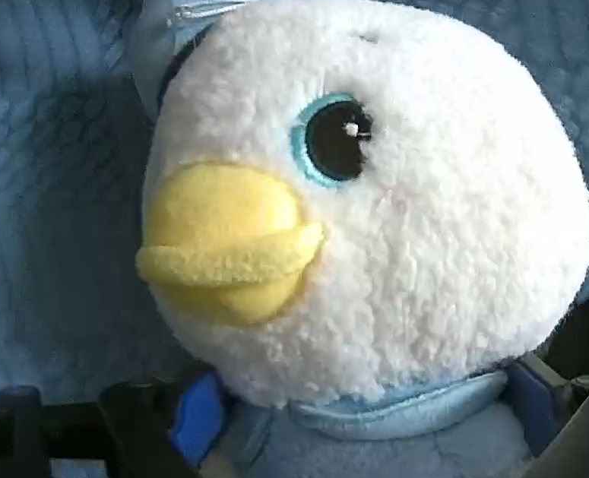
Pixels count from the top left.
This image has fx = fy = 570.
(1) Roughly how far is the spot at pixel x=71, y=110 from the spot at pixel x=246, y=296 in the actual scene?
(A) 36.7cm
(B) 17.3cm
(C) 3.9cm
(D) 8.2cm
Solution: (B) 17.3cm
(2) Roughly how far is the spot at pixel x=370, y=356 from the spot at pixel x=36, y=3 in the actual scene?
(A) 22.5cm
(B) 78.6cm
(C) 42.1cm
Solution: (A) 22.5cm
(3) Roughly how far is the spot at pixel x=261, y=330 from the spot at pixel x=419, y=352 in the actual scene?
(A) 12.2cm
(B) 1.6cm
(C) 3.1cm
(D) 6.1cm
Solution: (C) 3.1cm
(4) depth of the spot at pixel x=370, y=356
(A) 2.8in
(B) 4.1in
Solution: (B) 4.1in
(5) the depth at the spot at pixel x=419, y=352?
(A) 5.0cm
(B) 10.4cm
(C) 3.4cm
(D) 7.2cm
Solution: (B) 10.4cm
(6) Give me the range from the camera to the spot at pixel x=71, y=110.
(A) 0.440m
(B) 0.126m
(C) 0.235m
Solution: (C) 0.235m
